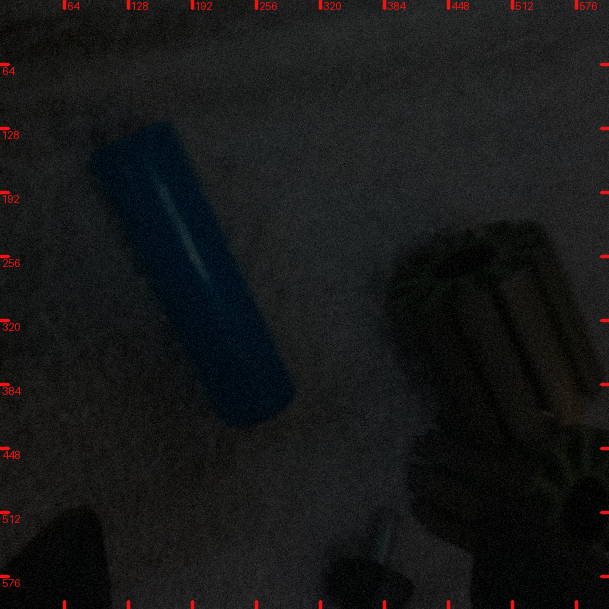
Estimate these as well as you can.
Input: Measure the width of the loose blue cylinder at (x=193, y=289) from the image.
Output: 1.7 cm
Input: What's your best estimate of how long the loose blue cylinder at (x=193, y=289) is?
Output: 6.4 cm
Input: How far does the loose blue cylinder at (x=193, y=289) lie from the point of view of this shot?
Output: 15.5 cm
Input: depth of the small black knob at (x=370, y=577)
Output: 18.5 cm
